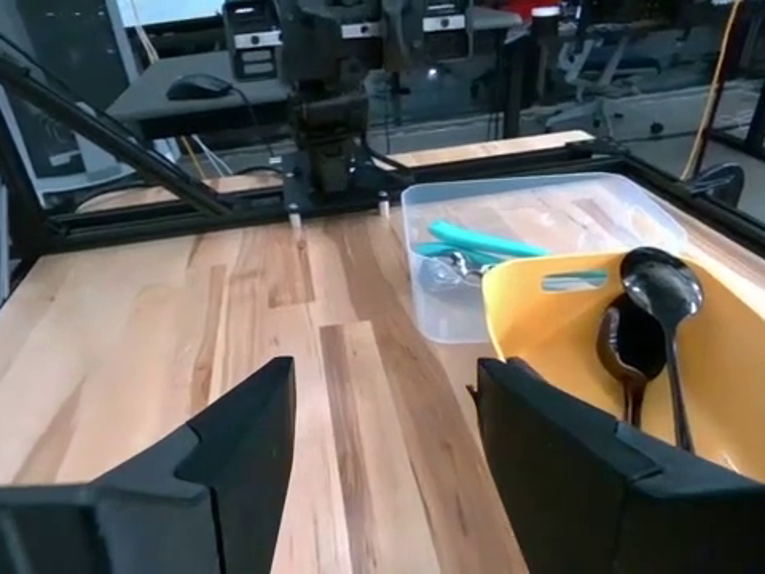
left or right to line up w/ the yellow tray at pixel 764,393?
right
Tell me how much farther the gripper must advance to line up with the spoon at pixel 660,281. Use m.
roughly 0.206 metres
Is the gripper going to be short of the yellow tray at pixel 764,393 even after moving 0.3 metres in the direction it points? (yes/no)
no
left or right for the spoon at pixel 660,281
right
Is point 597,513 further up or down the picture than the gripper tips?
down
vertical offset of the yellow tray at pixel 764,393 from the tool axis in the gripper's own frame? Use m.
0.093 metres down
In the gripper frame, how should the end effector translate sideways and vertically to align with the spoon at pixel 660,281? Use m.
0.186 metres right, 0.054 metres down
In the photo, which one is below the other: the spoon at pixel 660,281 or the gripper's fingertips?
the gripper's fingertips
